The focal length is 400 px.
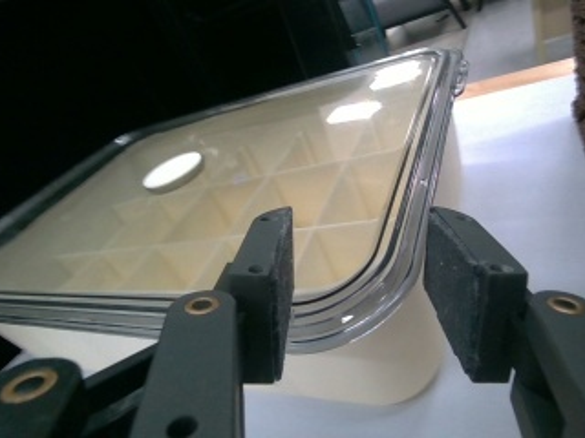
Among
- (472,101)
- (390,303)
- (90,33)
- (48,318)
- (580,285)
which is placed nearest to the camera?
(390,303)

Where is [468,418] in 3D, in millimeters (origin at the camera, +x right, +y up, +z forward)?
(64, -73, 138)

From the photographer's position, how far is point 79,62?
1.09 metres

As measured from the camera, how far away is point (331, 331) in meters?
0.10

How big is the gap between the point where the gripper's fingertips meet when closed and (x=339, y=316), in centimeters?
2.2

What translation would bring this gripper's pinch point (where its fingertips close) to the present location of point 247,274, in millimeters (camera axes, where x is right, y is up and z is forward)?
(-27, -2, -38)

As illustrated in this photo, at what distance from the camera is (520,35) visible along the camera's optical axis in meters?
2.13

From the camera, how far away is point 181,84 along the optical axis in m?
1.35

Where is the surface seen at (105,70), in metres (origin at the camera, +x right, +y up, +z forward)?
(-0.516, 0.413, 1.143)

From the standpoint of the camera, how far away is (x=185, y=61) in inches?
51.81

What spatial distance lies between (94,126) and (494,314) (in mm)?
1210

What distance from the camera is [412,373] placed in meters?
0.14

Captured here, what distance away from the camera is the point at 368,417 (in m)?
0.15

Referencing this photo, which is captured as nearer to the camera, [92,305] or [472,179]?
[92,305]

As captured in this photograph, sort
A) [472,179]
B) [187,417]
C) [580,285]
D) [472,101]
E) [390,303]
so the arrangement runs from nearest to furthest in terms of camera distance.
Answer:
[187,417]
[390,303]
[580,285]
[472,179]
[472,101]

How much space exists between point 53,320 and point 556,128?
0.31 meters

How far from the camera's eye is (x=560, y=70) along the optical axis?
340 millimetres

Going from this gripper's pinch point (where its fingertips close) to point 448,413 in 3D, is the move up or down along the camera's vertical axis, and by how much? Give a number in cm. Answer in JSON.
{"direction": "down", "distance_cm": 6.5}

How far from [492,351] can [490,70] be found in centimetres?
222.0

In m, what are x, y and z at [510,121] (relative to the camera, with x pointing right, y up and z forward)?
(0.165, 0.074, 0.286)

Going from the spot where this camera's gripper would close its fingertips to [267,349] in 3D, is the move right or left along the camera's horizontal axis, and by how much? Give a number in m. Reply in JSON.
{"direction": "left", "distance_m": 0.023}

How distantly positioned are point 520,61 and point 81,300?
2.20 meters

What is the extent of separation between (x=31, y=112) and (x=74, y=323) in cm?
100.8

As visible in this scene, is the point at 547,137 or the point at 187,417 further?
the point at 547,137

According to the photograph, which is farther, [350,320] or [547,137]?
[547,137]

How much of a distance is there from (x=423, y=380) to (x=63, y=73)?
118.2cm

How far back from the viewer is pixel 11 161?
0.95 meters
